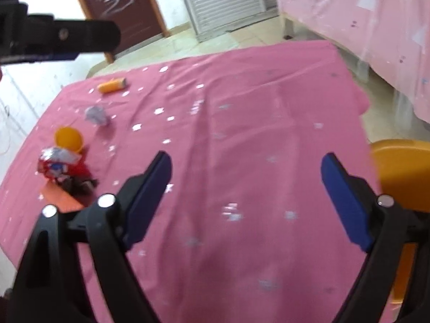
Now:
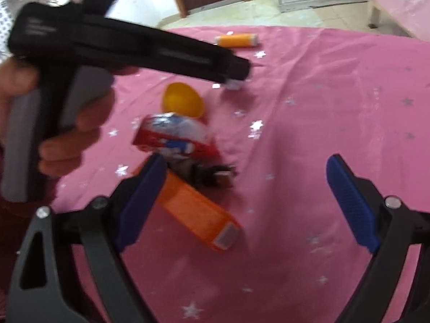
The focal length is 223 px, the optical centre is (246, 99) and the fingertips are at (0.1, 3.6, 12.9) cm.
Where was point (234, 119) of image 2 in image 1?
[101, 147]
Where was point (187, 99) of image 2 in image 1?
[70, 137]
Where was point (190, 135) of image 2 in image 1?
[65, 160]
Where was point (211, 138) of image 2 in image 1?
[78, 161]
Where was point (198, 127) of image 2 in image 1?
[70, 154]
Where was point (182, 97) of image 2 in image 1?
[67, 137]
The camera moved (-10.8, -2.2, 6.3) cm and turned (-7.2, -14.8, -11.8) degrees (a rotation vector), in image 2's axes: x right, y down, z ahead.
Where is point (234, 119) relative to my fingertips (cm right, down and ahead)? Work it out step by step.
In image 1: (101, 147)
Lens distortion: too large to triangulate
Depth: about 20.6 cm
Right of the camera = (x - centre x) * depth / focal length = (234 - 246) * 20.6 / 223 = -1.1 cm
Down from the camera = (y - centre y) * depth / focal length = (119 - 99) * 20.6 / 223 = 1.8 cm
Offset = (right, down, depth) - fingertips = (-1.1, 1.8, 20.6) - (0.1, 3.6, 12.9) = (-1.2, -1.8, 7.7) cm
Between the fingers? no
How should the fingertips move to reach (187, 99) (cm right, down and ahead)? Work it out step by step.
In image 1: (70, 137)
Lens distortion: too large to triangulate
Depth: about 20.9 cm
Right of the camera: about -5.7 cm
Down from the camera: about -0.1 cm
Offset = (right, down, depth) - fingertips = (-5.7, -0.1, 20.9) - (0.1, 3.6, 12.9) = (-5.8, -3.7, 8.0) cm
Between the fingers? no
